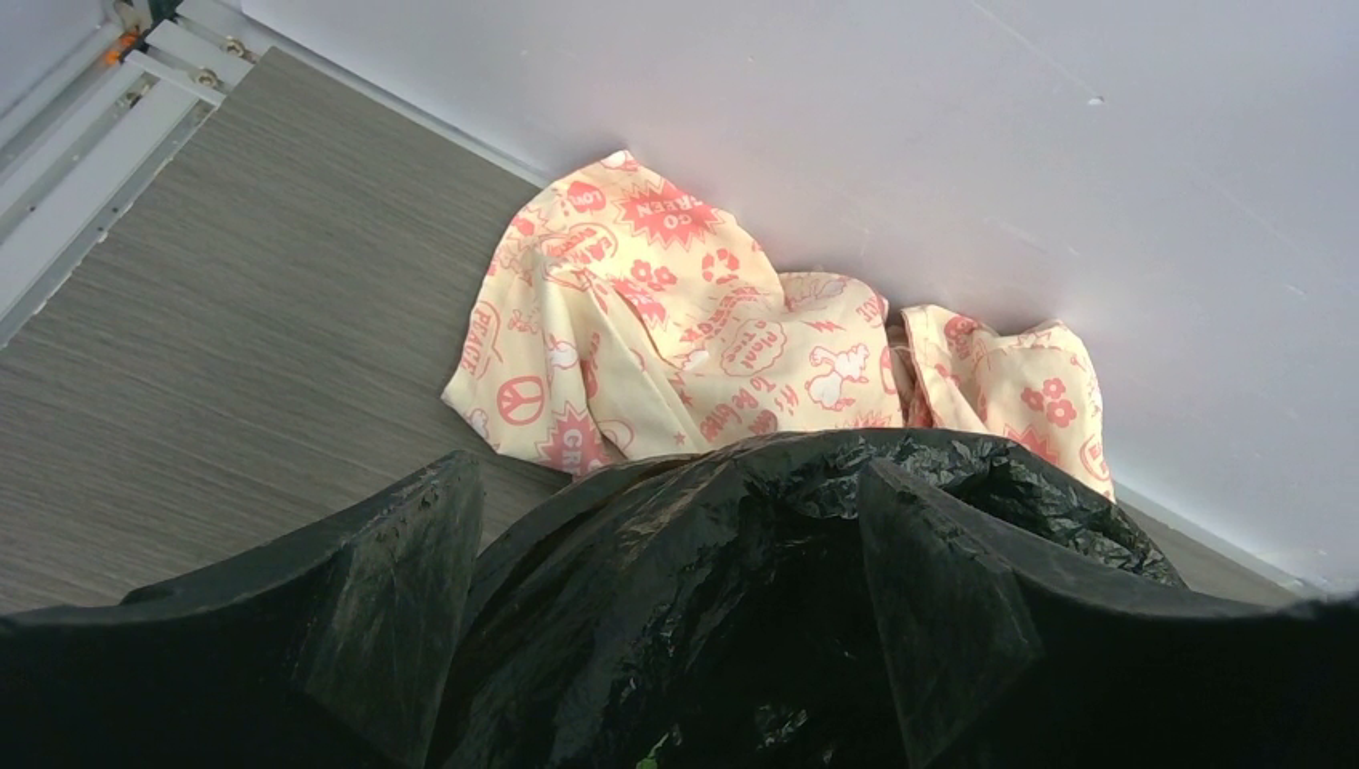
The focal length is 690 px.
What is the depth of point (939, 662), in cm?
10.1
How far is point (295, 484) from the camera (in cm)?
33.4
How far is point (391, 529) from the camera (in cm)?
10.2
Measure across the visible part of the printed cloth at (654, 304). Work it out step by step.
Actual span: about 24.4 cm
Edges: (468, 332), (842, 276)
Apparent span = sqrt((842 - 468)^2 + (332 - 276)^2) = 378 px
